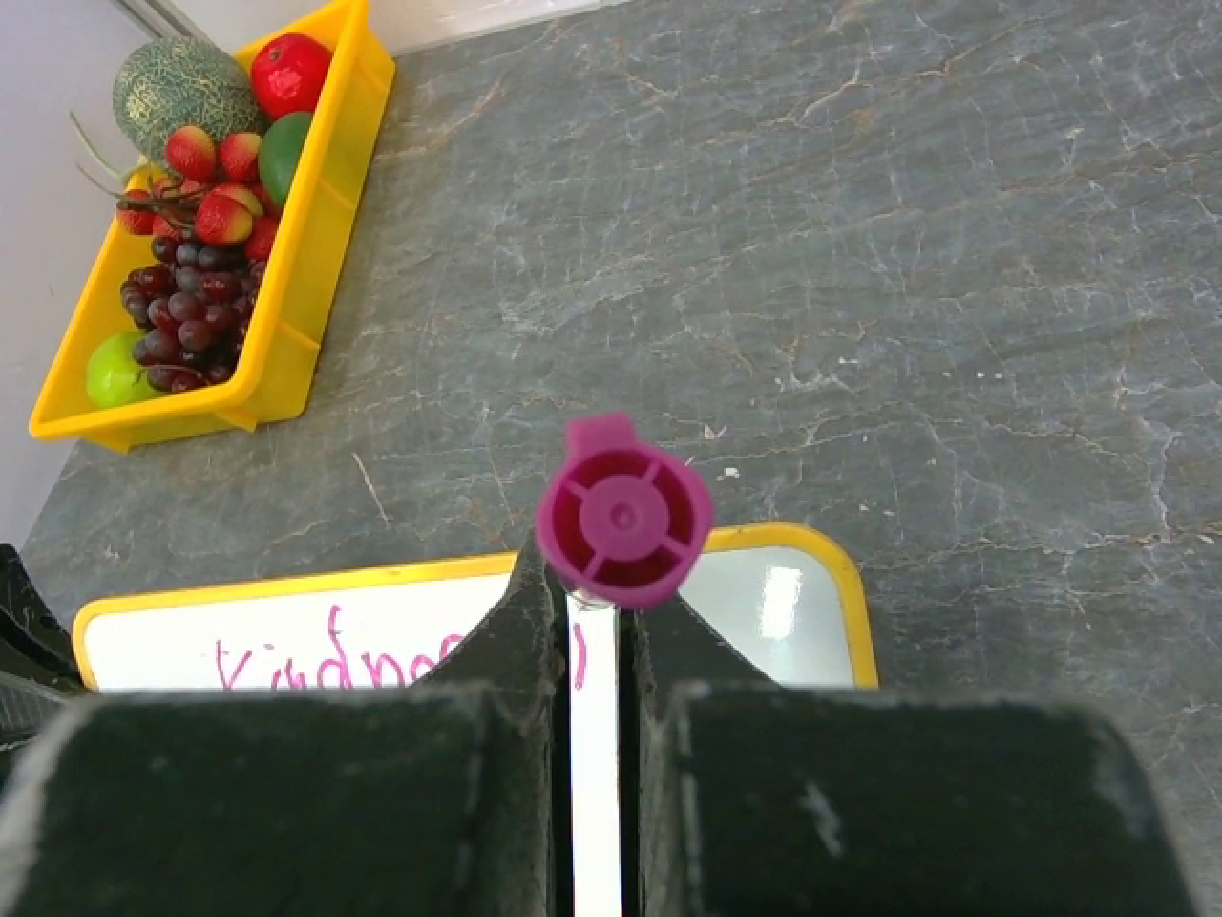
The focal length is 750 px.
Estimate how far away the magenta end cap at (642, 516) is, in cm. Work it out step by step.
True span ≈ 1.8 cm
Edges: (552, 481), (703, 541)
Span in the image = √((703 − 552)² + (541 − 481)²) = 162 px
Distance = focal length × true span ÷ span in the image = 750 × 1.8 ÷ 162 = 8.3 cm
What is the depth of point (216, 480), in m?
0.54
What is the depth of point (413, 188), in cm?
56.4
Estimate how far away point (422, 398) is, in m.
0.47
